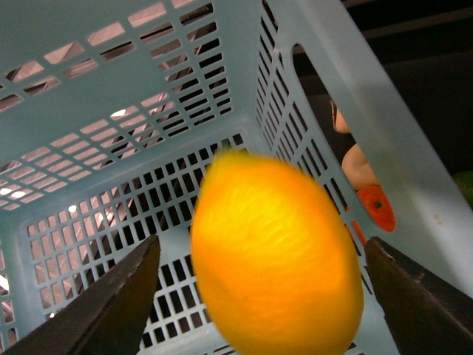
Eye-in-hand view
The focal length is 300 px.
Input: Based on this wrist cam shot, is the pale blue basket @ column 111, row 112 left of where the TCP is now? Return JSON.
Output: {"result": true}
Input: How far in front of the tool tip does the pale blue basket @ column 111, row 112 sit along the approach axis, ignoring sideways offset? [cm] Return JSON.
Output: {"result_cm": 16.5}
